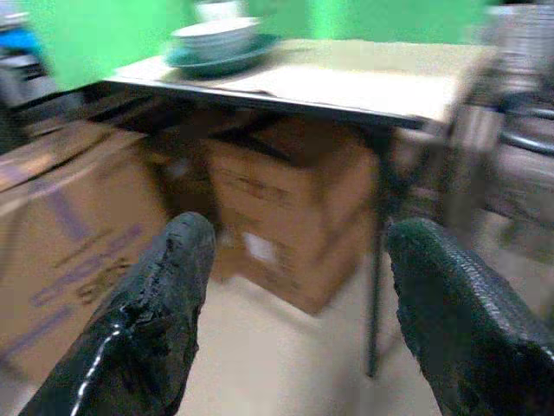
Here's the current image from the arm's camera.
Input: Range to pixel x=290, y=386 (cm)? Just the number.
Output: 82.3
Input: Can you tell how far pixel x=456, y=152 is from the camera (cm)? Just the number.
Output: 101.0
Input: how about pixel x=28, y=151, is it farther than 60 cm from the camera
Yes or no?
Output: yes
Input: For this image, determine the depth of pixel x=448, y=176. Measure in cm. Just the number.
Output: 104.1
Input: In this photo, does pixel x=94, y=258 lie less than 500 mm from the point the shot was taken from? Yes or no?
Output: no
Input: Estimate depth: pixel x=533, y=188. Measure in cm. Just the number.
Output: 80.5
